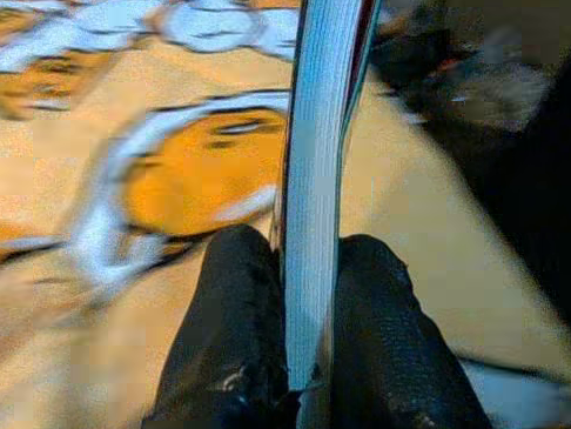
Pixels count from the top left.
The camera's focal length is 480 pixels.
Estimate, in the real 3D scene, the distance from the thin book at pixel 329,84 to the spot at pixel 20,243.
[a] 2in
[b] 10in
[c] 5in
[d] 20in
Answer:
b
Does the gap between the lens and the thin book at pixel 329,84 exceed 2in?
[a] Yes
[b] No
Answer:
a
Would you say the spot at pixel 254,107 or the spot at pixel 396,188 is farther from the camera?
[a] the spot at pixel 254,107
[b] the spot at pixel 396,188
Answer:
a
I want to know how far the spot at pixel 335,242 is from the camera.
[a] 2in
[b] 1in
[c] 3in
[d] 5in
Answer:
c
